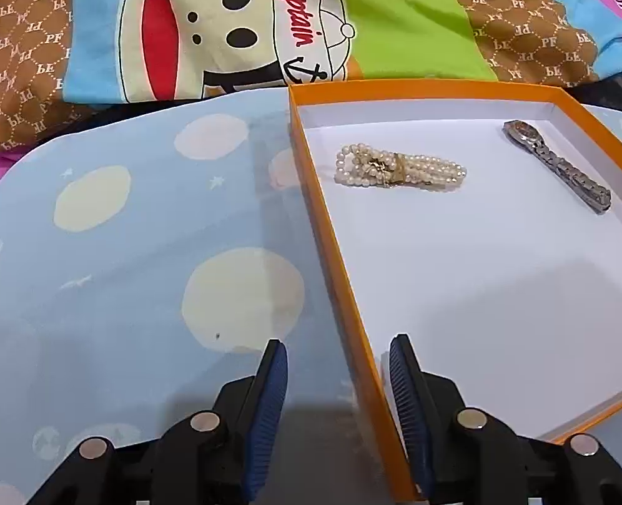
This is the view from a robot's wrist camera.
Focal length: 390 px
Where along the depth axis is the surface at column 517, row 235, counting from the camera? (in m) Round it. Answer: 0.17 meters
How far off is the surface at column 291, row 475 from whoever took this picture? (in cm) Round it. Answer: 11 centimeters
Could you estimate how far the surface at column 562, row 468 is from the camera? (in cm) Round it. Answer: 6 centimeters
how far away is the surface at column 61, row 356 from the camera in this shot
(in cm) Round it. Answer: 13 centimeters
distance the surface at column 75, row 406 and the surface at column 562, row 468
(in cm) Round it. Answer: 16 centimeters
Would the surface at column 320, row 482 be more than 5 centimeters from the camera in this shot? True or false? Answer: true
